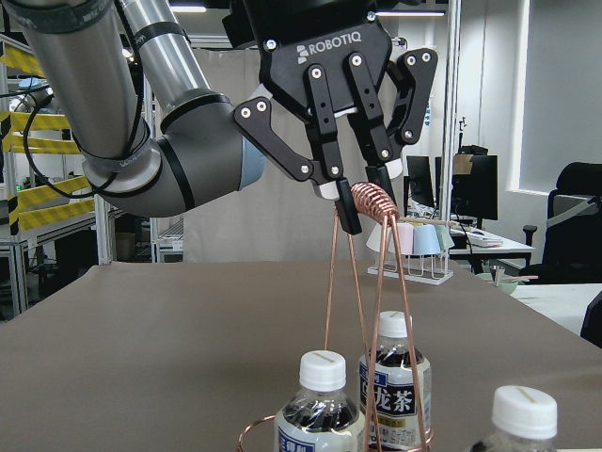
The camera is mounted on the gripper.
Say the depth of the point at (89, 297). Answer in cm. Tell me briefly. In camera coordinates, the point at (89, 297) has a depth of 113.7 centimeters.
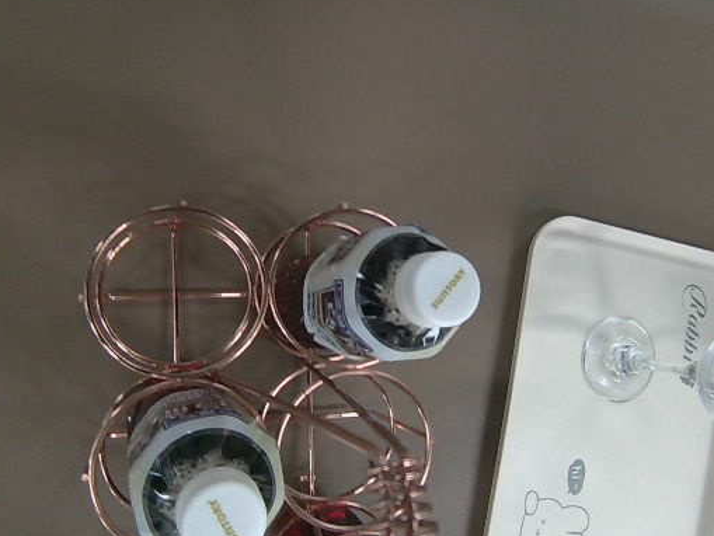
Say the depth of the point at (657, 136). Answer in cm. Tell me briefly. In camera coordinates, the point at (657, 136) has a depth of 55.0 centimeters.
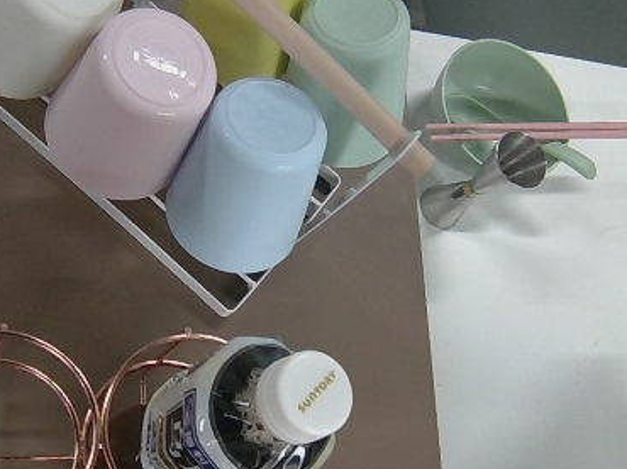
Say the depth of the point at (248, 420). Answer in cm. Tell me briefly. In camera coordinates, the point at (248, 420) has a depth of 32.5 centimeters.
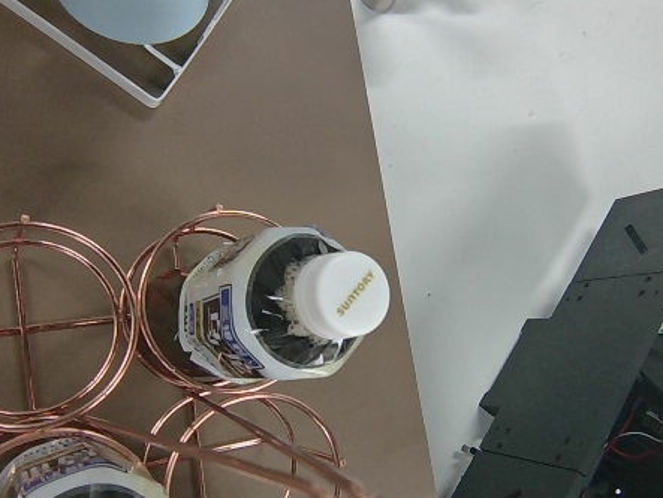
Say the depth of the point at (472, 99). Answer in cm. Tell me briefly. In camera coordinates, the point at (472, 99) has a depth of 67.4 centimeters.
